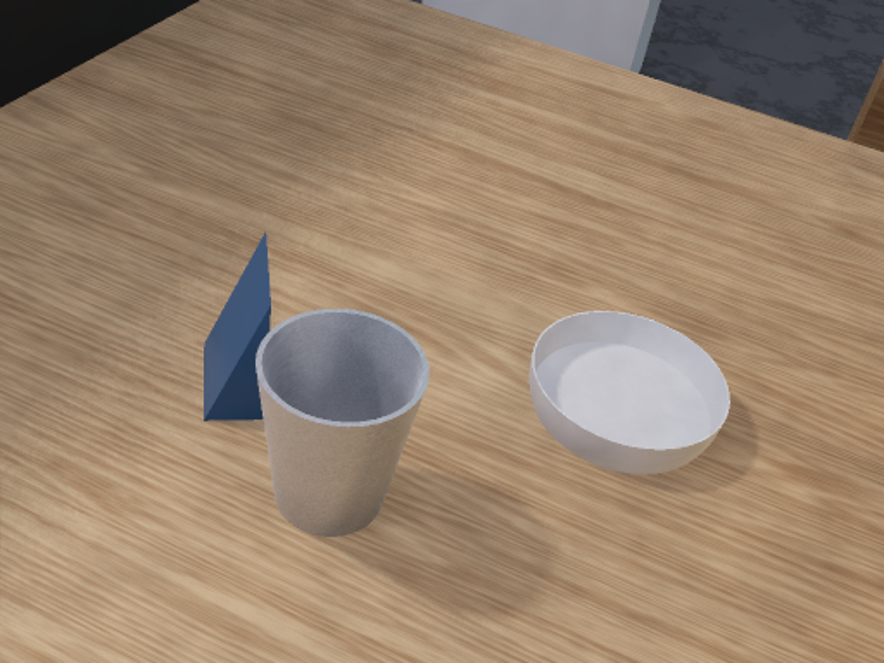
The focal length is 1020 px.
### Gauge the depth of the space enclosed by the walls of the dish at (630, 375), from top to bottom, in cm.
2.4

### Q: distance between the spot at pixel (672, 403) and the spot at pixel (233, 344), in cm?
28.4

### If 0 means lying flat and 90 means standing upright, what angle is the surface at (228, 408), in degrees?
90

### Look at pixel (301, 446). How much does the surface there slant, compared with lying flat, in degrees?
82

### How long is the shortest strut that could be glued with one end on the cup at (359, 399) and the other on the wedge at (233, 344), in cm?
2.5

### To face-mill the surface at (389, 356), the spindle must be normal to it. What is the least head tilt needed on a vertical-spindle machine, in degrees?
82

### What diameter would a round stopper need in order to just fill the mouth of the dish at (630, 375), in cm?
12.5

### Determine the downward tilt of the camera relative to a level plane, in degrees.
40

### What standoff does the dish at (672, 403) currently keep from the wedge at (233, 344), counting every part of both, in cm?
16.4

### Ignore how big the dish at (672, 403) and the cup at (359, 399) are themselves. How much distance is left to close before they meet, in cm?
10.6

